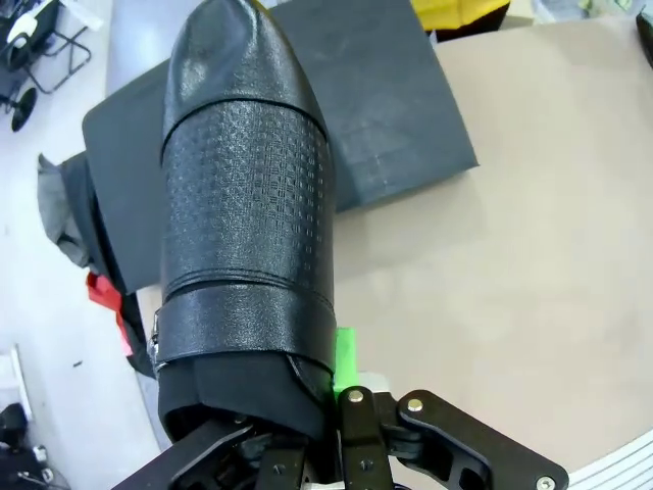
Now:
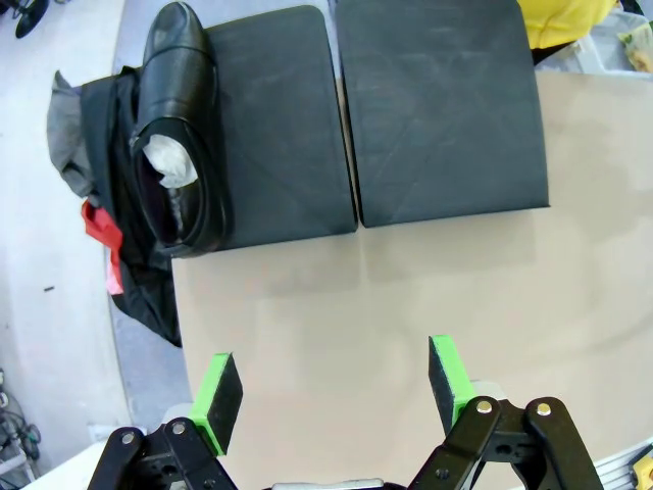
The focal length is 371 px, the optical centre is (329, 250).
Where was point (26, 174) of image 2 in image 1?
[40, 258]
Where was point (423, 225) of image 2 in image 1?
[358, 221]
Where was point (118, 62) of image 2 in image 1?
hidden
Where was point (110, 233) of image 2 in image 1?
[111, 296]
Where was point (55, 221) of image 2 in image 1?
[74, 298]
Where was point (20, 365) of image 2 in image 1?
[60, 440]
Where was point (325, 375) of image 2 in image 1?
hidden
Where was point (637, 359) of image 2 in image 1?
[645, 317]
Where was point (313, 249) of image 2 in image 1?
hidden
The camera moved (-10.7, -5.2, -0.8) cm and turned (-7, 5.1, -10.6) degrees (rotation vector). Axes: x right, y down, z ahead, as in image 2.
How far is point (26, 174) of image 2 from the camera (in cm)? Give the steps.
Match in image 1: (40, 258)
Lens distortion: too large to triangulate
Depth ≈ 153.0 cm
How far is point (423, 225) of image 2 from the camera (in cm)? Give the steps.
Match in image 1: (358, 221)
Lens distortion: small
With the camera's turn undone = (358, 221) rotated by (7, -5.1, 10.6) degrees = (334, 178)
Shift in x = 334 - 423 = -89 px
Pixels from centre = 334 - 329 = 5 px
Depth = (focal length × move right - pixels from centre × move ahead) / shift = (371 × (-10.7) - 5 × (-0.8)) / (-89) = (-3969.7 - (-4)) / (-89) = -3965.7 / (-89) = 44.6 cm
